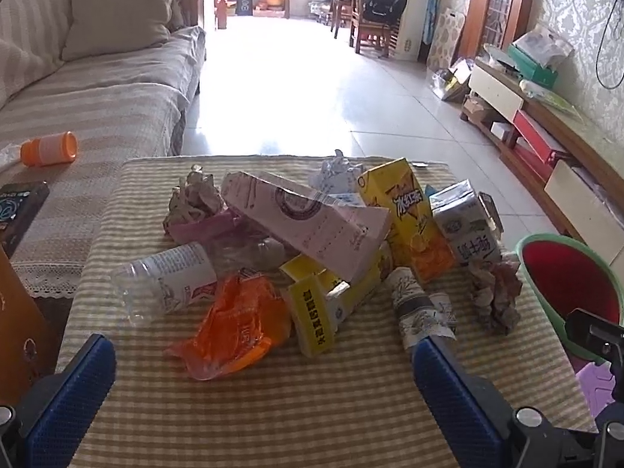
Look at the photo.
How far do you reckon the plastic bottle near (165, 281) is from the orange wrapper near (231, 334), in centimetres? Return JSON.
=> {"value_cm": 7.3}
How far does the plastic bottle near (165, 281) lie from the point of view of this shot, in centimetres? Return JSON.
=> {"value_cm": 30.3}
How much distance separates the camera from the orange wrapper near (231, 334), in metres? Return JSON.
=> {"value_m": 0.283}
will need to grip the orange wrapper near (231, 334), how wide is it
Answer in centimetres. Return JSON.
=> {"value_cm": 9.8}
